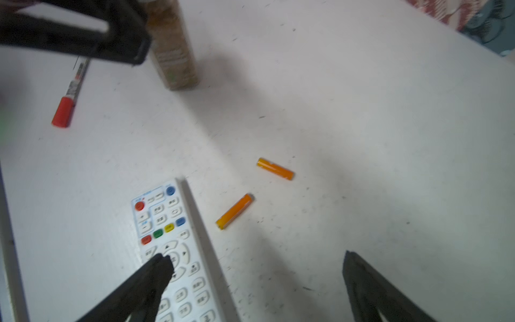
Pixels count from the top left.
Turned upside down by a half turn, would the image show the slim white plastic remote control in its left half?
no
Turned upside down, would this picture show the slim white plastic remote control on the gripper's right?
yes
